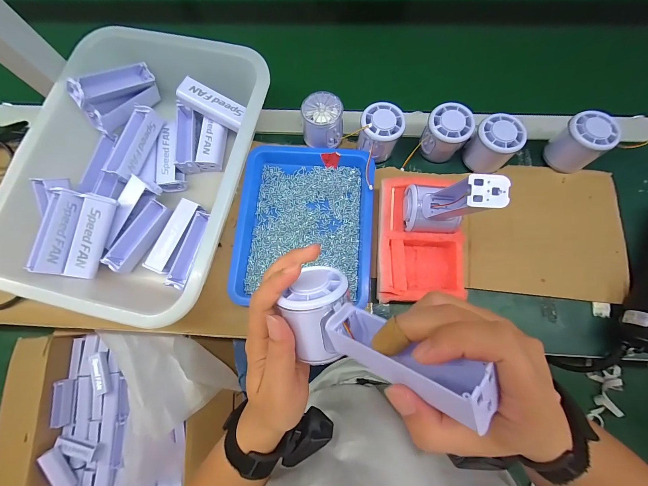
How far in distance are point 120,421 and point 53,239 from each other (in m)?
0.61

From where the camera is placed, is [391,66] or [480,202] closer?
[480,202]

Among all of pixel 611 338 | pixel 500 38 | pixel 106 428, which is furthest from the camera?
pixel 106 428

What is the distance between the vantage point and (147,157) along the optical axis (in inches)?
15.29

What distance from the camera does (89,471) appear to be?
26.80 inches

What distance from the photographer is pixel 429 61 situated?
2.209ft

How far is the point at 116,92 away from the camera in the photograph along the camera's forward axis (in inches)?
14.74

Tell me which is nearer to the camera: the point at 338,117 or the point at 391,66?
the point at 338,117

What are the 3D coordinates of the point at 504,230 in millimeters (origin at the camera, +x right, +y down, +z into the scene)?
(233, -16, 366)

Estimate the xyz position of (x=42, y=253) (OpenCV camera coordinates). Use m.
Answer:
(-0.325, 0.013, 0.327)

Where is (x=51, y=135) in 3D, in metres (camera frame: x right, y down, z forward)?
(-0.339, -0.133, 0.353)

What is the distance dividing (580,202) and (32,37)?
70.2 centimetres

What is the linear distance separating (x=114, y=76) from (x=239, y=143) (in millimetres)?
213

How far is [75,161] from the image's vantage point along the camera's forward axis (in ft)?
1.24

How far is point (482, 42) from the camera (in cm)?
57.9

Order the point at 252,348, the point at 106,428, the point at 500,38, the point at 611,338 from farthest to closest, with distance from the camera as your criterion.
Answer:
the point at 106,428, the point at 500,38, the point at 611,338, the point at 252,348

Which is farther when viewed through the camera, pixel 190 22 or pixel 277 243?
pixel 190 22

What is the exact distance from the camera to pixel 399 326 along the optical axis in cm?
16.2

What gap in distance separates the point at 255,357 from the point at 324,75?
871mm

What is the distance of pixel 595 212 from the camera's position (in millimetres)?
361

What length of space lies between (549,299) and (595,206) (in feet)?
0.44

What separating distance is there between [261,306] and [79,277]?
0.29m

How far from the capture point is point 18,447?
0.66 metres
